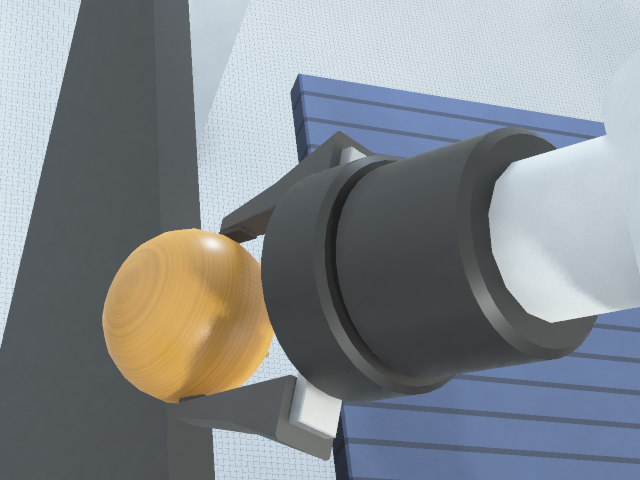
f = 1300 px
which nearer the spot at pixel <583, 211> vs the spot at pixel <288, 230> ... spot at pixel <583, 211>
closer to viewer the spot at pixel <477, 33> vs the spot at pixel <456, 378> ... spot at pixel <456, 378>
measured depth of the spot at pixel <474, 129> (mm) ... 1177
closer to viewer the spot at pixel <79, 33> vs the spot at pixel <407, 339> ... spot at pixel <407, 339>
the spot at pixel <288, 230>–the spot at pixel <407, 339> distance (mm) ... 57
